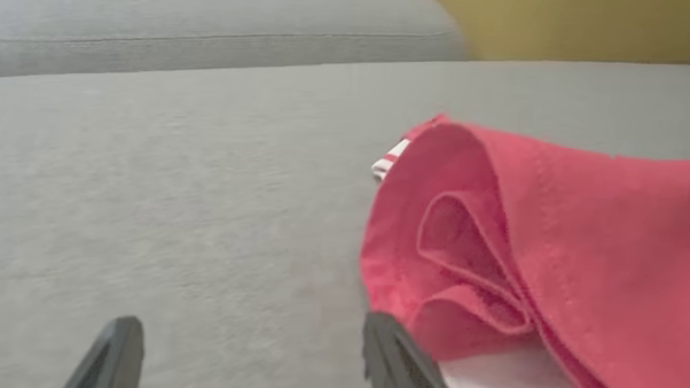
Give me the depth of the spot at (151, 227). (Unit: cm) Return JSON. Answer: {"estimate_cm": 20.3}
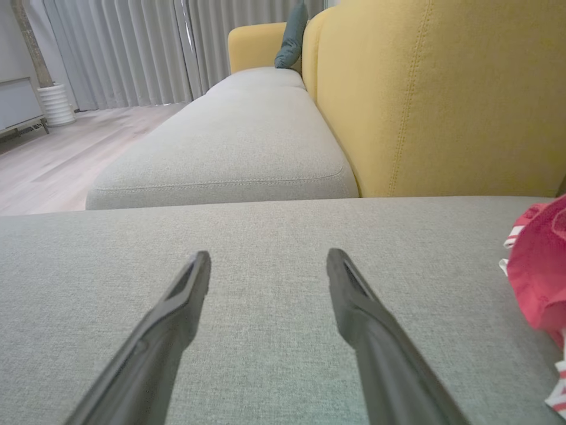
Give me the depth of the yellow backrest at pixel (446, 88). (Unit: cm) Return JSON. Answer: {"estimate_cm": 41.4}
